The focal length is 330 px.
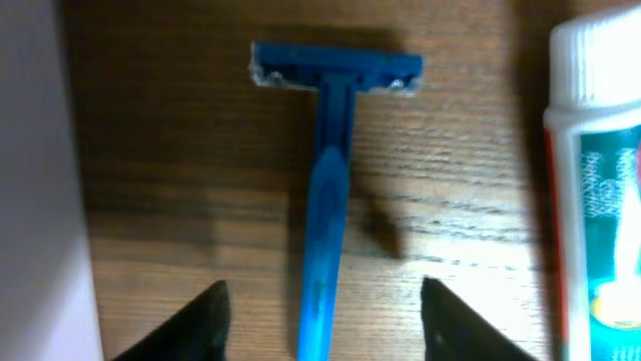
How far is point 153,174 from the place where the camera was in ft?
0.330

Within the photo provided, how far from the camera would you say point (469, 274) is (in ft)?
0.357

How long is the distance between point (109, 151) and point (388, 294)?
0.101 m

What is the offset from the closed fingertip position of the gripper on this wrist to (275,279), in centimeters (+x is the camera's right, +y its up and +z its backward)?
(-1.4, 0.1, -1.7)

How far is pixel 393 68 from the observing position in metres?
0.079

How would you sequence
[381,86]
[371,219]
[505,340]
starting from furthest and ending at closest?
[371,219] → [381,86] → [505,340]

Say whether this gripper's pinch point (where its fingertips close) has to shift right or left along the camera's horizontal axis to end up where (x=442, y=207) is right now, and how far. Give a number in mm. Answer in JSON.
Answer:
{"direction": "right", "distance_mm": 39}

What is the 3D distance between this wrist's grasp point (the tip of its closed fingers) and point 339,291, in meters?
0.019

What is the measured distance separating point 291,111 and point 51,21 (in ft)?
0.224

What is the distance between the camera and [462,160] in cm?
9.7

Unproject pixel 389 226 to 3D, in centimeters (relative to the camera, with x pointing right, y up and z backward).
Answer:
(2.3, -1.5, -10.4)

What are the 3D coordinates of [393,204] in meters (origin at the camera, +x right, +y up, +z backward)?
(0.024, -0.008, -0.102)

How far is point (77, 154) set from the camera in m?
0.099

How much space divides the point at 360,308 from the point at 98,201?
9.4 centimetres

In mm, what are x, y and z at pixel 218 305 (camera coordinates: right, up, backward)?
(-26, -33, -85)

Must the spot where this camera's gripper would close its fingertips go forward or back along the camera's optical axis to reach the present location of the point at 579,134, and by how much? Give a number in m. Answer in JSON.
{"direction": "back", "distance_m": 0.019}

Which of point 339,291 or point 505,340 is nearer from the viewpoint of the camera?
point 505,340

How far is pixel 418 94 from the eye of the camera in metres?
0.092

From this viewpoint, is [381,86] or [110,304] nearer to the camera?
[381,86]

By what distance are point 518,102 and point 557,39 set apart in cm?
2.1

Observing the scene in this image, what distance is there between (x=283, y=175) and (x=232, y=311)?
0.055 m

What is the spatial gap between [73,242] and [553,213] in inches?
5.99

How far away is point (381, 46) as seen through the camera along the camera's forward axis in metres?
0.088

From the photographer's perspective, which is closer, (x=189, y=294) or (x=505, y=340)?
(x=505, y=340)

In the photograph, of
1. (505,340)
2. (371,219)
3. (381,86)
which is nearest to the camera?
(505,340)

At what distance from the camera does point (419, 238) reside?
0.345 feet

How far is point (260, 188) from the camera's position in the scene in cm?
10.1
